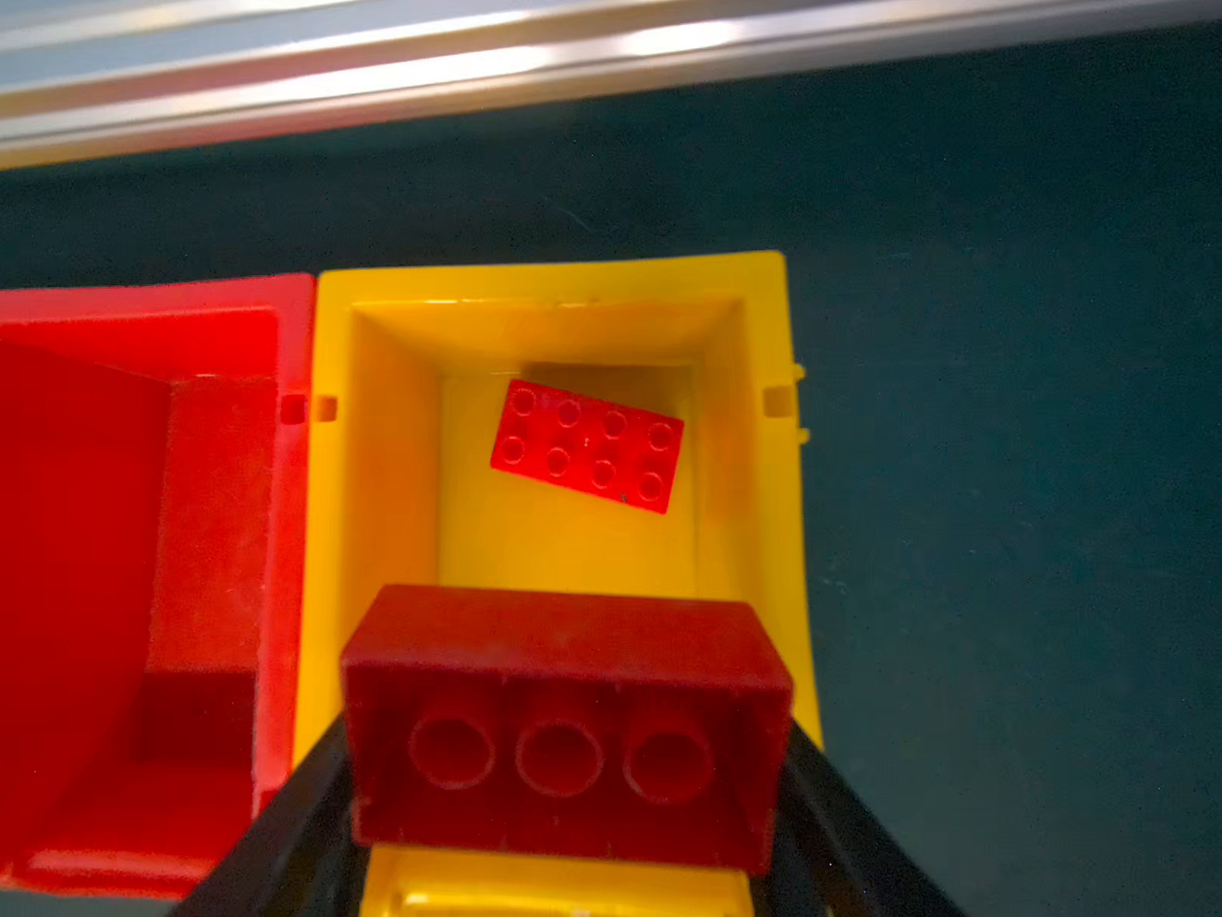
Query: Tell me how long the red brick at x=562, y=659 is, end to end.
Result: approximately 0.058 m
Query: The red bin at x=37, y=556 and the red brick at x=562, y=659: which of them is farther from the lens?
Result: the red bin
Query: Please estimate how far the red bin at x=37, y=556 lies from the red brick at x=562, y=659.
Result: approximately 0.186 m
